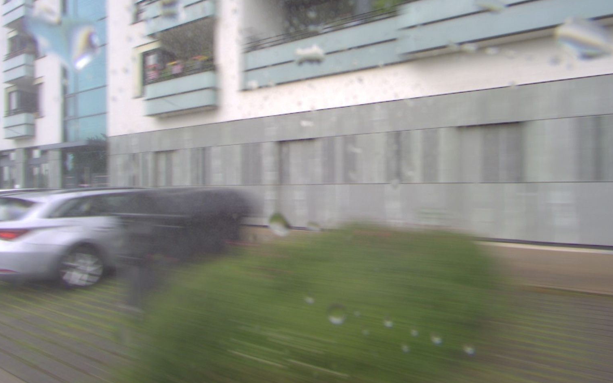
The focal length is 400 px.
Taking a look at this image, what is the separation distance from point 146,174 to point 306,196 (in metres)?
7.24

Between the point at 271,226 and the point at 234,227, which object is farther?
the point at 271,226

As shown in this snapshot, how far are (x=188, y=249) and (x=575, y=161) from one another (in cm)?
768

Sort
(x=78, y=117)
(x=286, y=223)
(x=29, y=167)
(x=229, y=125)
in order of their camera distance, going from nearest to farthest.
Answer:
(x=286, y=223) < (x=229, y=125) < (x=78, y=117) < (x=29, y=167)

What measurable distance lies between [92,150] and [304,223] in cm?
1156

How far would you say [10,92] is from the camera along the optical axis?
21.9 m

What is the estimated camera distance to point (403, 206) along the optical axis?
9.75 m

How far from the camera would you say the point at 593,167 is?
25.1ft

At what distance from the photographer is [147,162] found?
1532 centimetres

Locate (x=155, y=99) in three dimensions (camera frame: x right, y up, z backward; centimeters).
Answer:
(-531, 313, -1418)

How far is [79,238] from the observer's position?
5959mm

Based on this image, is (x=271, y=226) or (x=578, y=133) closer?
(x=578, y=133)

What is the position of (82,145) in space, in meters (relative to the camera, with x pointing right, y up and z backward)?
(-9.08, 1.81, -16.34)

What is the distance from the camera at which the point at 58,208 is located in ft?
19.6

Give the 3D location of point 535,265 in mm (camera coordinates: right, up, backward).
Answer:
(4742, -1469, -8137)

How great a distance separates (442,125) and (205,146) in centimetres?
792

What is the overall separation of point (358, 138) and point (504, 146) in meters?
3.53

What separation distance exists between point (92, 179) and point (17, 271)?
1366cm

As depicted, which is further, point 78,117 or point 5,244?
point 78,117

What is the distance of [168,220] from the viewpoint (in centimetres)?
385

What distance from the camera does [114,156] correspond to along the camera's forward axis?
54.2ft

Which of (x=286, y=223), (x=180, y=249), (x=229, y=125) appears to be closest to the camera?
(x=180, y=249)

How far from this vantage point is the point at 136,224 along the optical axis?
4044mm
